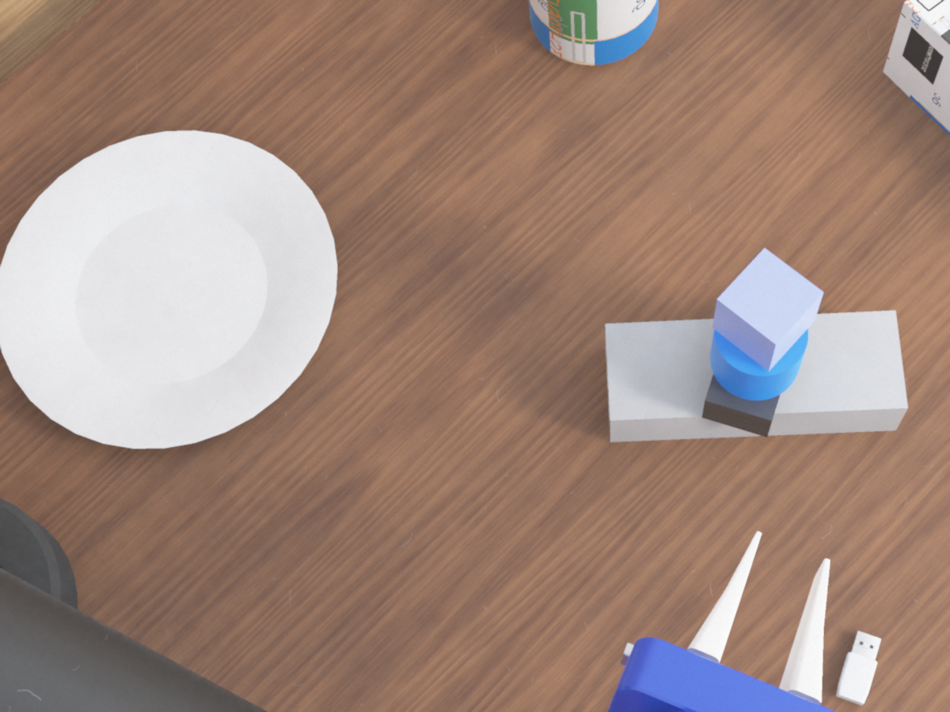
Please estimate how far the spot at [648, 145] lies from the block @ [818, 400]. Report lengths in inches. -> 7.6 inches
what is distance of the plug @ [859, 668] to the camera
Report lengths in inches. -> Depth: 30.4 inches.
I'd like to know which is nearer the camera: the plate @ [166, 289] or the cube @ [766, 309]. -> It's the cube.
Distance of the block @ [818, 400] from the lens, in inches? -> Roughly 31.3 inches.
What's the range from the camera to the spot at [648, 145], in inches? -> 35.3 inches, roughly.
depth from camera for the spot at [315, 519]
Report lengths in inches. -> Approximately 32.7 inches.
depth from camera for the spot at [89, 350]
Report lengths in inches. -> 34.4 inches or so.
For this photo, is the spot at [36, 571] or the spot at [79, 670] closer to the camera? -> It looks like the spot at [79, 670] is nearer.
